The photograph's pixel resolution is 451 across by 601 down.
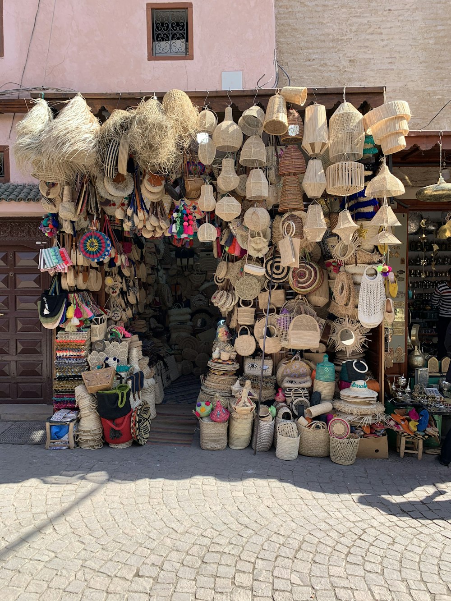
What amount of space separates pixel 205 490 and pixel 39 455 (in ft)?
7.03

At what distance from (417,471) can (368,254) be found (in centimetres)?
250

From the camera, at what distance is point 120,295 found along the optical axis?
651 cm

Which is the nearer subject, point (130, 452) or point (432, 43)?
point (130, 452)

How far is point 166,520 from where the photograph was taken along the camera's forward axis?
138 inches

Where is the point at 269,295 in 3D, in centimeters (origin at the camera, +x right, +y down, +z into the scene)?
(56, -6, 523)

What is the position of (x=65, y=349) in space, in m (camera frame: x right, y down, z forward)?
(-2.11, 0.65, 5.45)

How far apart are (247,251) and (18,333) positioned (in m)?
3.76

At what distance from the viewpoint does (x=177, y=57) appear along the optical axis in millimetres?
6293

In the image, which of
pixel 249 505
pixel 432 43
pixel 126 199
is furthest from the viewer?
pixel 432 43

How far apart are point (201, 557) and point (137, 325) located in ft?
16.1

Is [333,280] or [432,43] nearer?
[333,280]

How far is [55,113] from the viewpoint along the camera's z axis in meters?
5.24

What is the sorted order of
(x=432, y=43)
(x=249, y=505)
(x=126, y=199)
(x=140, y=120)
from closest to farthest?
(x=249, y=505), (x=140, y=120), (x=126, y=199), (x=432, y=43)

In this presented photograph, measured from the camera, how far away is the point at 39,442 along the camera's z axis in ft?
17.0

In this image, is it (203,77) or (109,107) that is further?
(203,77)

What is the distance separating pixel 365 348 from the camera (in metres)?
5.52

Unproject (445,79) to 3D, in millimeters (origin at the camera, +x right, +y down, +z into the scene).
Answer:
(4026, -4055, 7543)

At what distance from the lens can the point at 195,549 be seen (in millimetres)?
3127

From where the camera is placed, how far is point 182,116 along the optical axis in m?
4.55

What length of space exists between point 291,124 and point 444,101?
15.1 ft

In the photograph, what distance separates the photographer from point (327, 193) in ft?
17.6

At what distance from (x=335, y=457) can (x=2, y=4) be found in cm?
795
